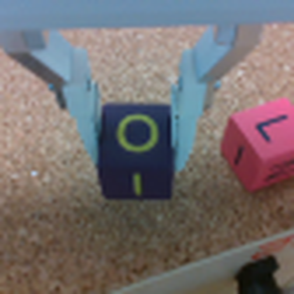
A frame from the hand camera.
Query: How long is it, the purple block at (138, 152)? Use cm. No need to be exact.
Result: 5 centimeters.
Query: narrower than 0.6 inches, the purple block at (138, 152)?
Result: No.
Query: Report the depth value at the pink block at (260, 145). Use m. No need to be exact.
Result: 0.19 meters.
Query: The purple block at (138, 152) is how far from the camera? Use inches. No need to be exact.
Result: 7 inches.
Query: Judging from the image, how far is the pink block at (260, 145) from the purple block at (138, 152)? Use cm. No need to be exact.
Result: 6 centimeters.
